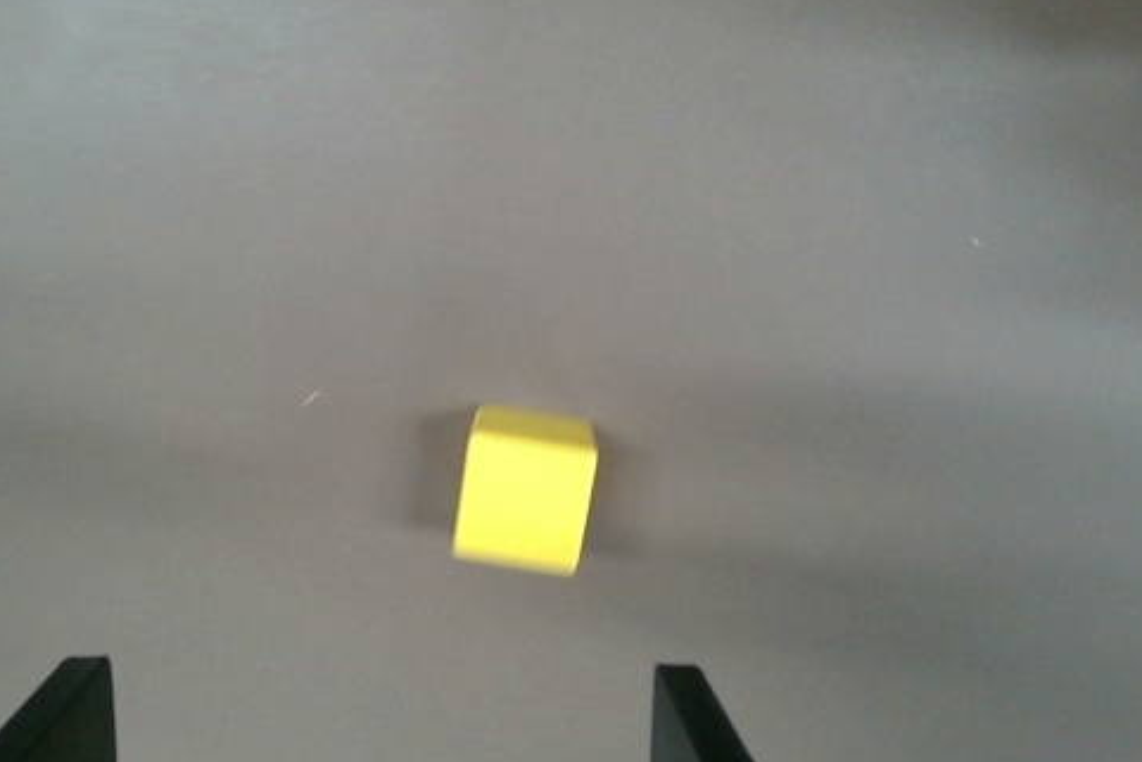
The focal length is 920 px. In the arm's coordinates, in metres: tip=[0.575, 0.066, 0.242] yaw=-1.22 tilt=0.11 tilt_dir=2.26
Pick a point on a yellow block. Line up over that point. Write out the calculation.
Yellow block: at (528, 473)
Where the gripper would land: (476, 416)
Gap right in the image ~ 0.021 m
Gap up in the image ~ -0.017 m
Image right, in the arm's axes = (cos(yaw), sin(yaw)) = (cos(-1.22), sin(-1.22)) = (0.344, -0.939)
Image up, in the arm's axes = (-sin(yaw), cos(yaw)) = (0.939, 0.344)
Move = gap right * image right + gap up * image up = 0.021 * (0.344, -0.939) + (-0.017) * (0.939, 0.344) = (-0.009, -0.026) m
Goal = tip + move = (0.575, 0.066) + (-0.009, -0.026) = (0.566, 0.040) m
Distance to move = sqrt((-0.009)**2 + (-0.026)**2) = 0.028 m
Lined up already (within 0.02 m)? 0.028 >= 0.02, so no
